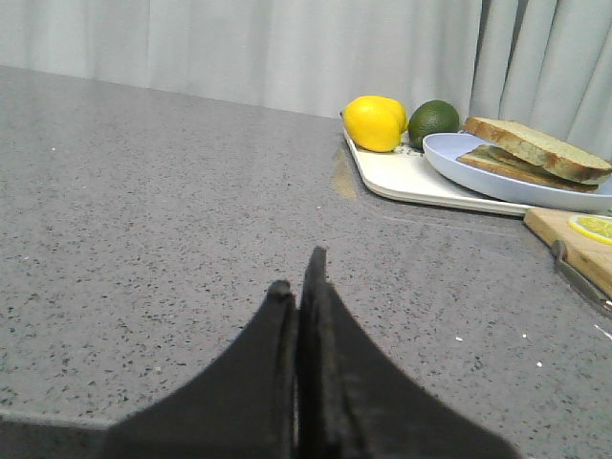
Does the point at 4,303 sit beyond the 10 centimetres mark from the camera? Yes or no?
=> Yes
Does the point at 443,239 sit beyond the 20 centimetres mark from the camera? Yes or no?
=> Yes
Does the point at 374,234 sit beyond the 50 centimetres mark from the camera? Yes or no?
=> No
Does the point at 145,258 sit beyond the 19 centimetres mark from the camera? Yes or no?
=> Yes
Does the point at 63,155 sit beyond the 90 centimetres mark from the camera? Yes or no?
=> No
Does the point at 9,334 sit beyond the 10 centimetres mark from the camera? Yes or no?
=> Yes
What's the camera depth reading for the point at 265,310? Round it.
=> 10 centimetres
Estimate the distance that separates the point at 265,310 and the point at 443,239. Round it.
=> 32 centimetres
